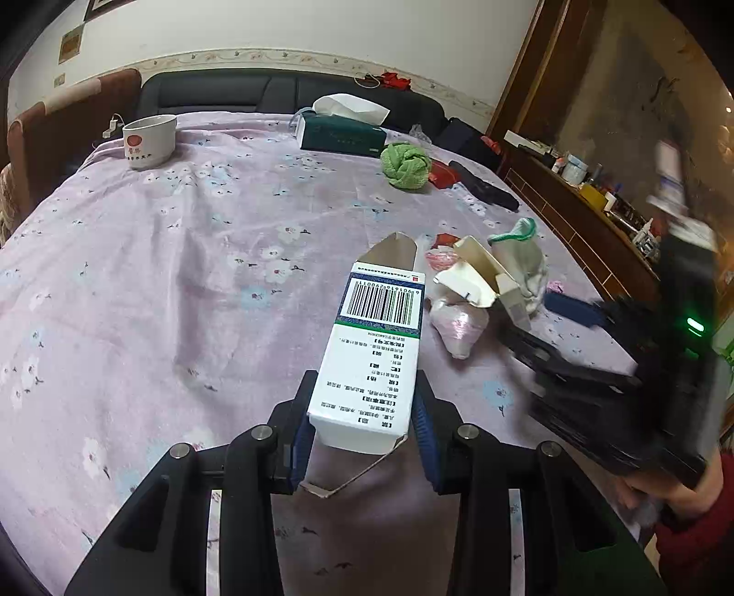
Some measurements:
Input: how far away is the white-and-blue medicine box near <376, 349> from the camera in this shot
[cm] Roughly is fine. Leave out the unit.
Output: 10
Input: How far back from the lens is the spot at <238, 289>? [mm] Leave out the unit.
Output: 182
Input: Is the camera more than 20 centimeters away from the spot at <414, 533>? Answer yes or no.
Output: No.
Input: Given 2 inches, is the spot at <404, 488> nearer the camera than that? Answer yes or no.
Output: No.
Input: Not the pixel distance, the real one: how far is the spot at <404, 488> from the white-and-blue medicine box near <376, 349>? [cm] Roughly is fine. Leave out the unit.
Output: 8
